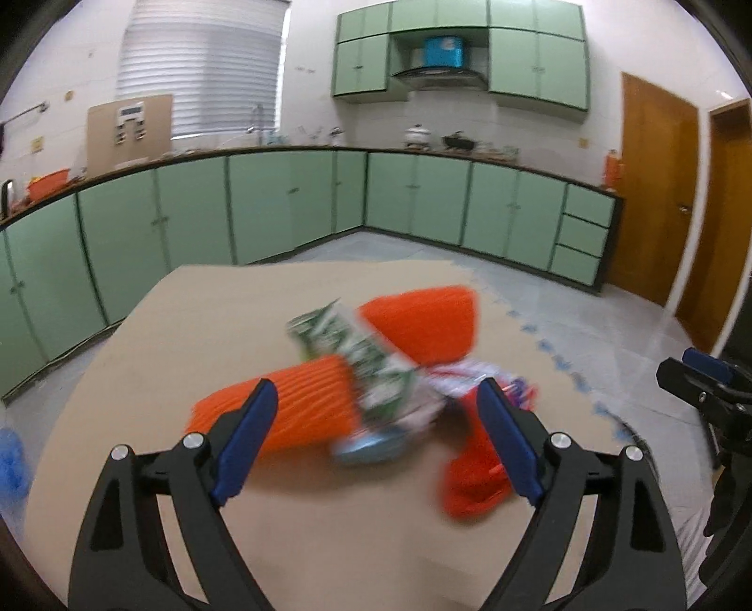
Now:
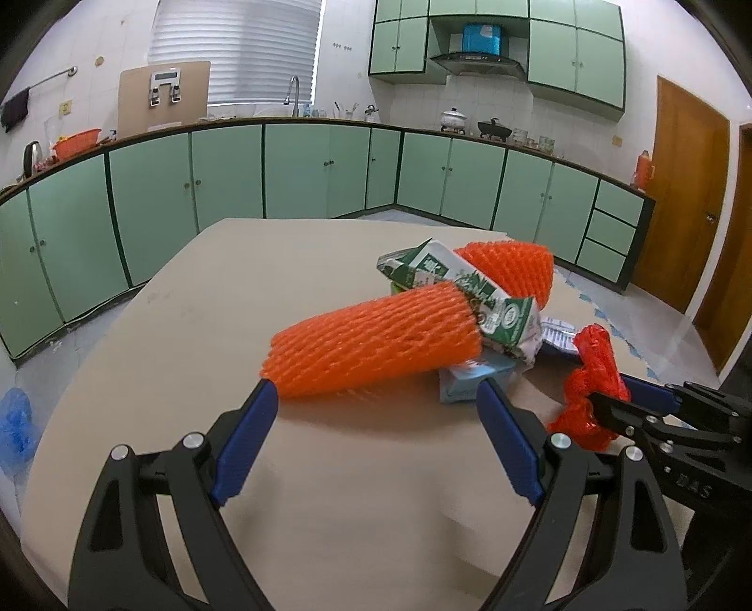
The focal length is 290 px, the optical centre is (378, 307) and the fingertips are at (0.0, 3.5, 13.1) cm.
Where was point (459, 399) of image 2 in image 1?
[354, 464]
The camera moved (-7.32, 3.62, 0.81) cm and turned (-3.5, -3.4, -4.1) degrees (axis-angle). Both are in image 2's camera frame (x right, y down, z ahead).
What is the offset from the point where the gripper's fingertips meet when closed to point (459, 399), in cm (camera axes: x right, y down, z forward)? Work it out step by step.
In image 1: (354, 464)
Lens distortion: too large to triangulate
Depth ~ 17.2 cm
Right of the camera ~ 5.2 cm
Down from the camera ~ 5.8 cm
From the fingertips = (right, down, depth) - fingertips = (5.2, 5.8, 17.2) - (0.0, 3.5, 13.1) = (5.2, 2.3, 4.1) cm
Is that point where the fingertips would close? no
